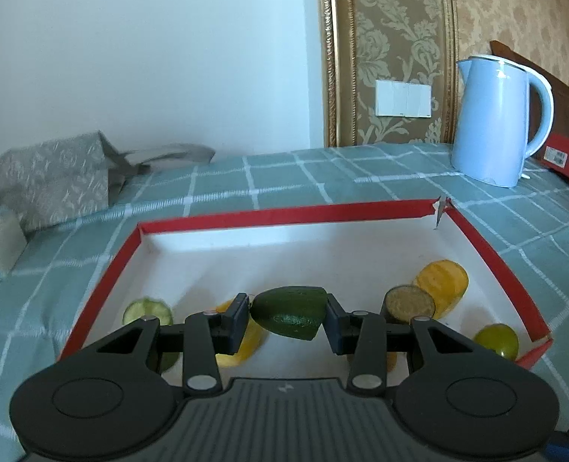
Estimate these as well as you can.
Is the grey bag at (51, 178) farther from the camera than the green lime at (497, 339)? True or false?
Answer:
True.
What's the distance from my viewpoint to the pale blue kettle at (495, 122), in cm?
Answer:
36.0
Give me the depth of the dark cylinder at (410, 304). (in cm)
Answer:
15.4
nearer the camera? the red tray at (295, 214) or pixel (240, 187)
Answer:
red tray at (295, 214)
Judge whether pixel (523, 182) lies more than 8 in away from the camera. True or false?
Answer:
True.
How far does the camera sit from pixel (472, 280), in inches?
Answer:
8.0
